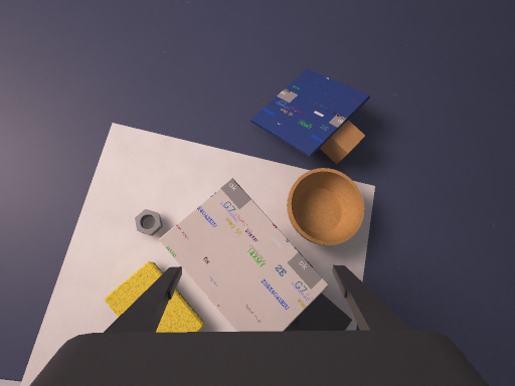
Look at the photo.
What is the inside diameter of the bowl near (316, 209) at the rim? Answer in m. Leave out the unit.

0.100

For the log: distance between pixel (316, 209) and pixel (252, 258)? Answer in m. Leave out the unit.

0.250

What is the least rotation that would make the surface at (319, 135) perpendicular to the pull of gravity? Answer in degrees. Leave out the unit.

27

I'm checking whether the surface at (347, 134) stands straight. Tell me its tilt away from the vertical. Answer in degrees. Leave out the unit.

90

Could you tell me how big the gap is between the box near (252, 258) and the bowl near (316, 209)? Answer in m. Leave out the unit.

0.054

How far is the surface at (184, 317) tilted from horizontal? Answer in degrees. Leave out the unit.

0

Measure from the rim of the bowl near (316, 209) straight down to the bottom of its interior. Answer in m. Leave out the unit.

0.036

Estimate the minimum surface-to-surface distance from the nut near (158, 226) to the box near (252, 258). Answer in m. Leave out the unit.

0.049

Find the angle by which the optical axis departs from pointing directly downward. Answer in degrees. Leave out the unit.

15

